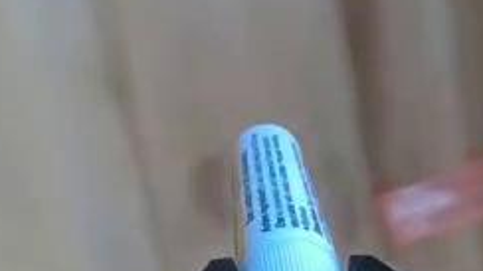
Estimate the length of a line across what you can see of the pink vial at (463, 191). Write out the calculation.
Physical size ~ 2.5 cm
Endpoints: (458, 171), (473, 224)
Size in pixels = sqrt((473 - 458)**2 + (224 - 171)**2) = 55 px
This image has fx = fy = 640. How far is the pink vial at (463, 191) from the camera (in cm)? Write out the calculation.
Distance from the camera = focal length * physical size / size in pixels = 640 * 2.5 / 55 = 29.1 cm
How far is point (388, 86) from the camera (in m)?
0.266
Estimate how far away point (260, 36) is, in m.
0.263
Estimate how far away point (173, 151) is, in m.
0.274
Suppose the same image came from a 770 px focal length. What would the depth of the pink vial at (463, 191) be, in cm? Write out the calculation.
Distance from the camera = focal length * physical size / size in pixels = 770 * 2.5 / 55 = 35.0 cm
